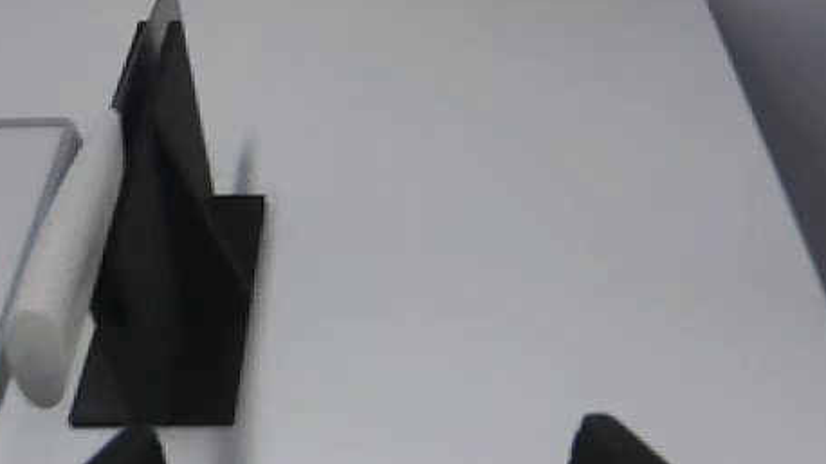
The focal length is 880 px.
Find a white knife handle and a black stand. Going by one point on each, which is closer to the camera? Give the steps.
White knife handle: at (58, 282), depth ≈ 28.2 cm
Black stand: at (179, 269), depth ≈ 42.7 cm
Depths: 28.2 < 42.7
Answer: white knife handle
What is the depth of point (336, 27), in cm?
63.1
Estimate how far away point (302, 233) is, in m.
0.502
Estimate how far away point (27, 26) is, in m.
0.632
